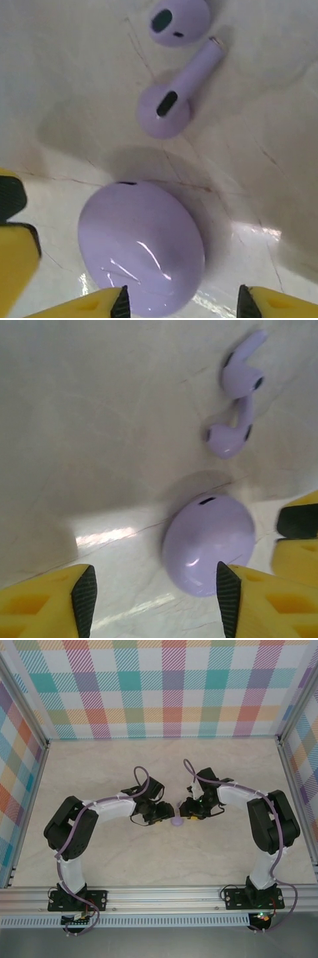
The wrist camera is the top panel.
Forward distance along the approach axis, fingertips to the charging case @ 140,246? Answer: Close to 0.018 m.
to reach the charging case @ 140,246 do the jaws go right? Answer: Nope.
